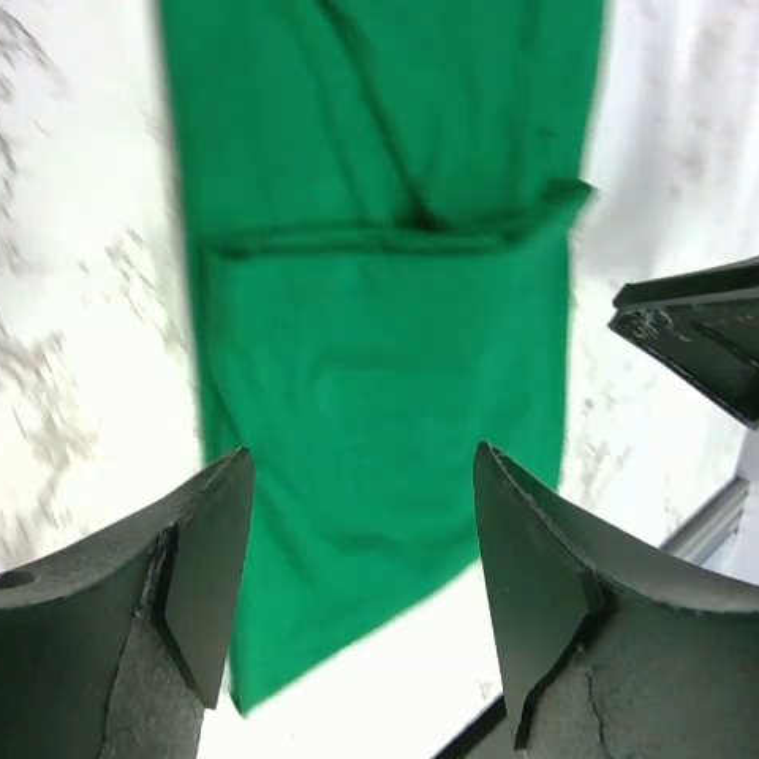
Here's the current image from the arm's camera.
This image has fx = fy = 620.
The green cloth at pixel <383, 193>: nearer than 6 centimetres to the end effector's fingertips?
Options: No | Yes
No
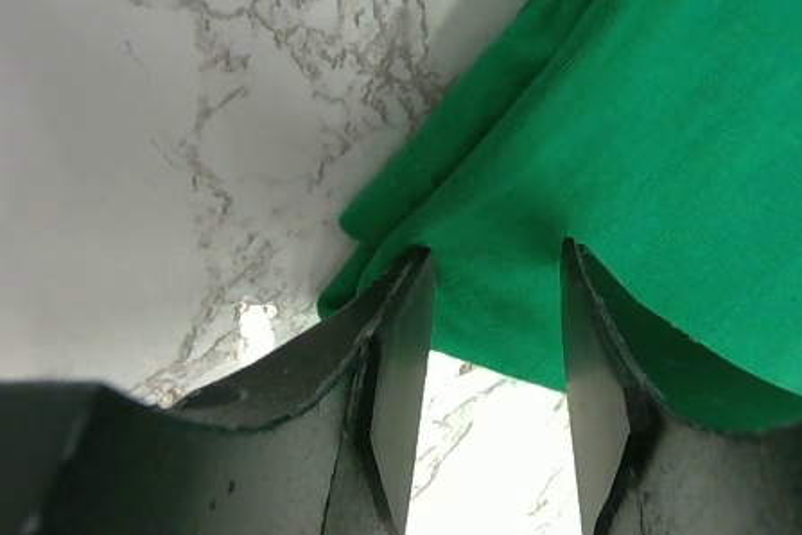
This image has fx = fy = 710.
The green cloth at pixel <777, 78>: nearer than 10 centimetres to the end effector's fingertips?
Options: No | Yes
Yes
